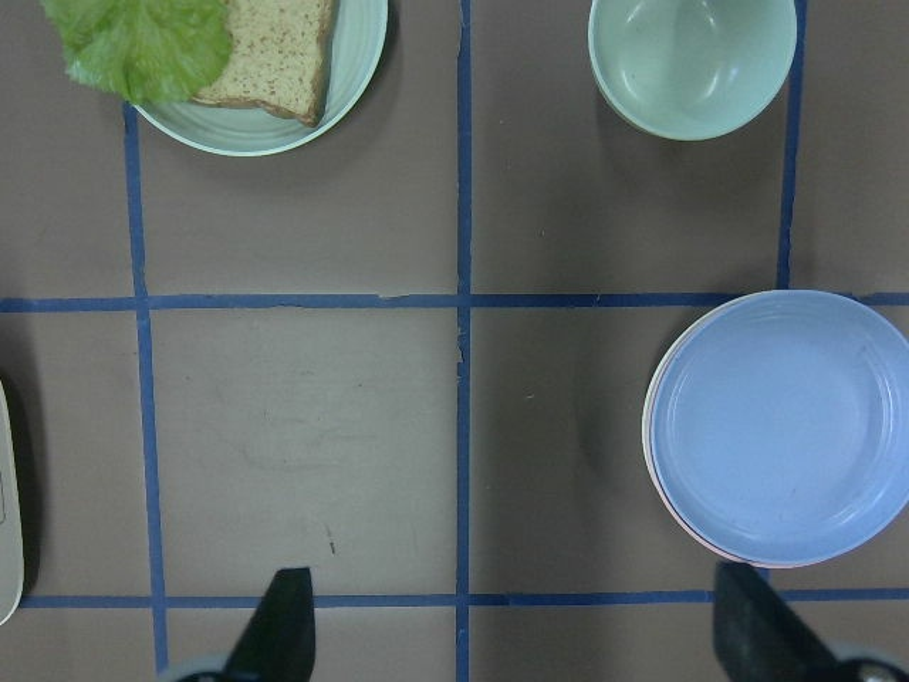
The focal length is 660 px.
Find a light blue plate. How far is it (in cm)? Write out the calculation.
Location: (777, 419)
Edges: (776, 291), (776, 566)
Size in the image = 566 - 291 = 275 px
Actual size ≈ 20.2 cm
Depth = focal length · actual size / size in the image = 660 · 20.2 / 275 = 48.5 cm
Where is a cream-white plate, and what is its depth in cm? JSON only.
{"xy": [209, 128], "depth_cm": 46.8}
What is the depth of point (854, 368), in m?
0.494
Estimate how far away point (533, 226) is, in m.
0.492
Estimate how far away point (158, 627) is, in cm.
52.6
